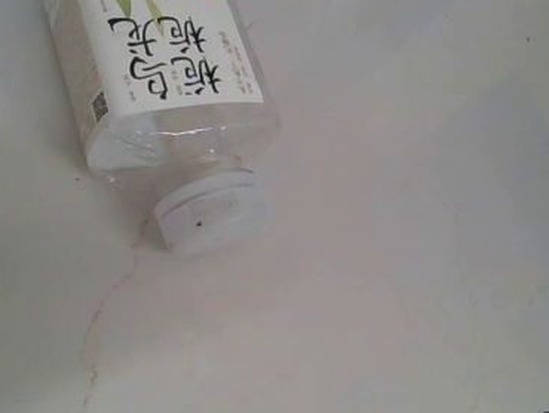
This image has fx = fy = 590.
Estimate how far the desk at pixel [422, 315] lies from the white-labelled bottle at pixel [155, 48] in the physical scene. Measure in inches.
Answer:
Approximately 6.9 in.
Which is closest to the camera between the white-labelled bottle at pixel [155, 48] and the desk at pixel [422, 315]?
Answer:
It looks like the white-labelled bottle is nearer.
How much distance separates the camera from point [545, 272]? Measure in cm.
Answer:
Approximately 34.8 cm.
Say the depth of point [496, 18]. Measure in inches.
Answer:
The camera is 17.6 in from point [496, 18].
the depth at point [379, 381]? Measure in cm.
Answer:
Approximately 25.6 cm.
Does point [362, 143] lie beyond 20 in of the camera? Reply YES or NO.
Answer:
NO
